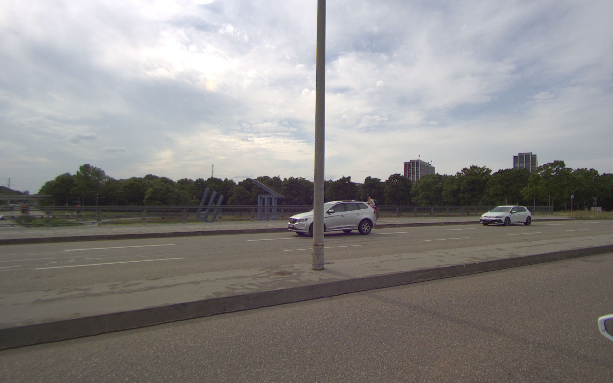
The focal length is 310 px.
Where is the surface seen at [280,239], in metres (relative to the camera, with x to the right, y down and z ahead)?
(-1.06, 1.63, 11.75)

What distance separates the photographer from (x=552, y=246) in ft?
25.3

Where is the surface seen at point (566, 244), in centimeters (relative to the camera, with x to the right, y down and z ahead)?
(683, 130, 832)

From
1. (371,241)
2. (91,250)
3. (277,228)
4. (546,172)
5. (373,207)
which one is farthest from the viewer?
(546,172)

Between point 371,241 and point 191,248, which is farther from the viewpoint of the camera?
point 371,241

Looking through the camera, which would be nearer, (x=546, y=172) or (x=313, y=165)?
(x=313, y=165)

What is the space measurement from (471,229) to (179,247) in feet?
46.3

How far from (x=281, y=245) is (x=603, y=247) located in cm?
940

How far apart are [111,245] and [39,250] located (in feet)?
5.60

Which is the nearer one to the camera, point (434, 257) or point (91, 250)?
point (434, 257)

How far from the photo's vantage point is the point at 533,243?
8.43 meters

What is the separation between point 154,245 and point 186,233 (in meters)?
4.77

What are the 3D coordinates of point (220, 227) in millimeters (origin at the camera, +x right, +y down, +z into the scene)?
(-4459, 1620, 15866)

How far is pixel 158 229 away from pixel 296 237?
6.67 m

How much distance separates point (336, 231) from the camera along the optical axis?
51.0 feet

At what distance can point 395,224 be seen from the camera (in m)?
21.1

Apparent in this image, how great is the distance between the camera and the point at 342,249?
348 inches

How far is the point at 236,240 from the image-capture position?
11437mm

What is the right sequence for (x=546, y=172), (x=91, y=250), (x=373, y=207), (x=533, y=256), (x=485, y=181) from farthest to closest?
(x=485, y=181), (x=546, y=172), (x=373, y=207), (x=91, y=250), (x=533, y=256)

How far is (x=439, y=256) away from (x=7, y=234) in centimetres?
1531

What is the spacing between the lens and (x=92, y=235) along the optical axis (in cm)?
1311

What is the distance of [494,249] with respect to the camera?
24.3 ft

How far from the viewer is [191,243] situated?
10388mm
